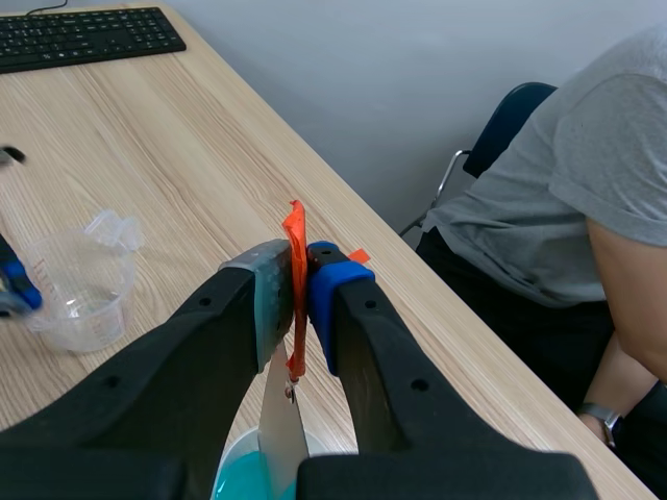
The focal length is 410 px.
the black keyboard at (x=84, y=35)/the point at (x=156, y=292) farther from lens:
the black keyboard at (x=84, y=35)
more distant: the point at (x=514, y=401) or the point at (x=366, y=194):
the point at (x=366, y=194)
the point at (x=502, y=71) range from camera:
852 millimetres
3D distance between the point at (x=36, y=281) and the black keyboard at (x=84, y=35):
481 millimetres
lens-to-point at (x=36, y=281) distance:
349 millimetres
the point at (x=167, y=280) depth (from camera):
449 millimetres
